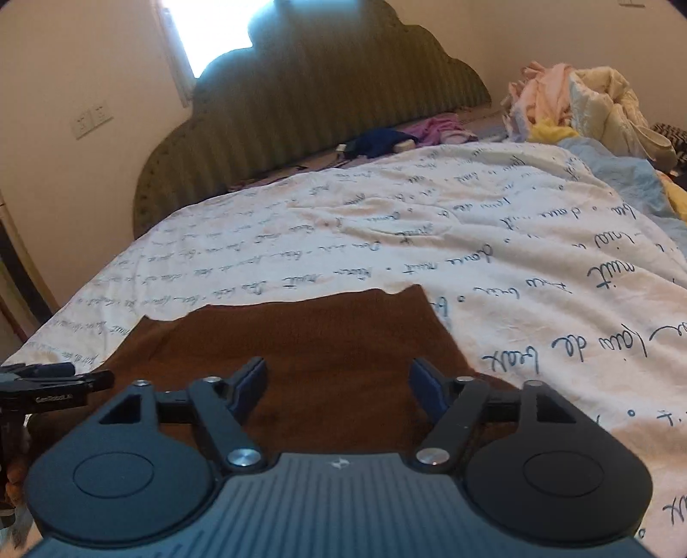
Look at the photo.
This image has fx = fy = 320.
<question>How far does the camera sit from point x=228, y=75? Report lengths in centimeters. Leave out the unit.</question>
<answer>99.0</answer>
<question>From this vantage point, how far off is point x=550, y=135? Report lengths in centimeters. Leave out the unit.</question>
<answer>47.7</answer>
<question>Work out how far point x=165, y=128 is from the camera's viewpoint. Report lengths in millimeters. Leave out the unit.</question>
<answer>981</answer>
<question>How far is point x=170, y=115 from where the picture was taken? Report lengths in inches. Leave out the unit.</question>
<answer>38.3</answer>
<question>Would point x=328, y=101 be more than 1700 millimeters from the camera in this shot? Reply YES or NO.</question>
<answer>NO</answer>
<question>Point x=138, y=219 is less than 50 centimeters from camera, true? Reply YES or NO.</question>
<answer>NO</answer>
